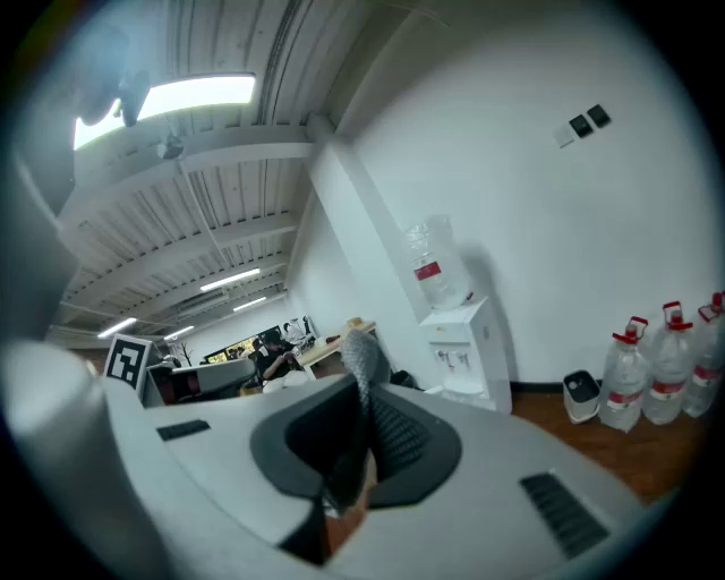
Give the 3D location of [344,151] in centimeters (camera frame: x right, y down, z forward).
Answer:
(-15.5, -124.7, 130.2)

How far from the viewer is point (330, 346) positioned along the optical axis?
178.5 cm

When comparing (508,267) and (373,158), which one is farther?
(373,158)

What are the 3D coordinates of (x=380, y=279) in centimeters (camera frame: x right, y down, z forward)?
(14.2, -7.3, 133.9)

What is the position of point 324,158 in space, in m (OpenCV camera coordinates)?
(-0.352, -1.225, 1.356)

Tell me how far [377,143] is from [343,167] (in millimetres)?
351

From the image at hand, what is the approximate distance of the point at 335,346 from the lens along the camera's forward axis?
1.755m

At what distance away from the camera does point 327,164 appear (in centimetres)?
135.6

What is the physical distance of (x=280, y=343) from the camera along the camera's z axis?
2.108 meters

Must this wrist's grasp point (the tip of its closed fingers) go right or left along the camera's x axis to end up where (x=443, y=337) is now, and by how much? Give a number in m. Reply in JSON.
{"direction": "right", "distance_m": 0.398}

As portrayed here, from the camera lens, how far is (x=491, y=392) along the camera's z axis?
0.647 meters

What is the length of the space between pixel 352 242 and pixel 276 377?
181.7 cm

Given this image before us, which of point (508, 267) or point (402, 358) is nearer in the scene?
point (508, 267)

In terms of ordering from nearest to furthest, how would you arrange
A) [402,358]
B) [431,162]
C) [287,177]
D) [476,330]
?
[476,330] → [431,162] → [402,358] → [287,177]

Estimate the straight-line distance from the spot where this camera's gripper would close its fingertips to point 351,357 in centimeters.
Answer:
0.8

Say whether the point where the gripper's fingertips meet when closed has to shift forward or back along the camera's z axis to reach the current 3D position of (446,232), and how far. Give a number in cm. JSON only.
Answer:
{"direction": "forward", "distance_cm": 61.2}

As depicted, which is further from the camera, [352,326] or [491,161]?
[352,326]

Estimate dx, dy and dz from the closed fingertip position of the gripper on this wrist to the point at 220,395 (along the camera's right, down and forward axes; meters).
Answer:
(-0.159, 0.073, 0.039)

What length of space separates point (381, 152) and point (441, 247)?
1053mm

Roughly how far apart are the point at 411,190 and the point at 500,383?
1.353m

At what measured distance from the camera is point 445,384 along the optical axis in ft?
2.815

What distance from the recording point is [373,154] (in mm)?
1238

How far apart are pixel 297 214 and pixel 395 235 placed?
2154 millimetres

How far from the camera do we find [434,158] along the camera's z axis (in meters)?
0.894

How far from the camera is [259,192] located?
2.063 m

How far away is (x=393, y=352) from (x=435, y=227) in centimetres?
120.1

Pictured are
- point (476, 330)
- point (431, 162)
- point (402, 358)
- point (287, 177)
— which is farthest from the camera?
point (287, 177)
